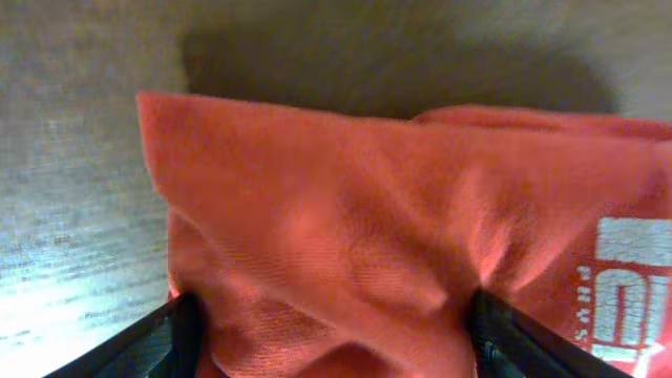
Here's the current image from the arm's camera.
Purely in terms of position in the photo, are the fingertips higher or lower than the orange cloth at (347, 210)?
Lower.
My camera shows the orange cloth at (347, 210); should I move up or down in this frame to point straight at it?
Up.
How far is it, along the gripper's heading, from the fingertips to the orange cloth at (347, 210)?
Around 0.008 metres.
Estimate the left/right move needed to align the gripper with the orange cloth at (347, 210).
0.003 metres right.
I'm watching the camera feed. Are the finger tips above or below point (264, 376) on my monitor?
Above.
